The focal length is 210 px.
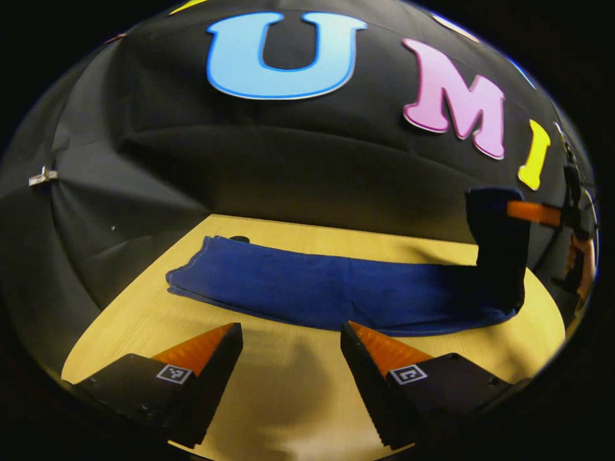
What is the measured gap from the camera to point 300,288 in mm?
327

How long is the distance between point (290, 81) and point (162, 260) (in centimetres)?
48.2

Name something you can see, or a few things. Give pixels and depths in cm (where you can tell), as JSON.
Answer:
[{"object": "jeans", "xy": [332, 291], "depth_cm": 32.9}, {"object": "table", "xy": [282, 390]}]

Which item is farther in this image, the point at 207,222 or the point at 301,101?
the point at 207,222

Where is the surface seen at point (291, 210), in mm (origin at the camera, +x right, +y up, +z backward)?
(-41, 58, -533)

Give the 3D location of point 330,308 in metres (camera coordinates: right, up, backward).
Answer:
(0.037, -0.135, -0.292)

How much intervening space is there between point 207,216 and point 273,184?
253mm

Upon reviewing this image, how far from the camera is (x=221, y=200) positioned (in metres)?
0.519

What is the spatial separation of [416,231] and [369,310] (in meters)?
0.378

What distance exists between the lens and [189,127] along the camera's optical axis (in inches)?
13.71

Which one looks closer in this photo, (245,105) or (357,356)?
(357,356)

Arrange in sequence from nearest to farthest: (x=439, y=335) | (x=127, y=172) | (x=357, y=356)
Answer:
1. (x=357, y=356)
2. (x=439, y=335)
3. (x=127, y=172)

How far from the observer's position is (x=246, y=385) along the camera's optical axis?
0.162 metres

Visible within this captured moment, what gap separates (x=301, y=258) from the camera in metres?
0.408

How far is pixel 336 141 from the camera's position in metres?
0.380

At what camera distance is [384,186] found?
0.455 meters

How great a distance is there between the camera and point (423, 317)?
10.77 inches

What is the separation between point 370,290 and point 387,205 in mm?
269
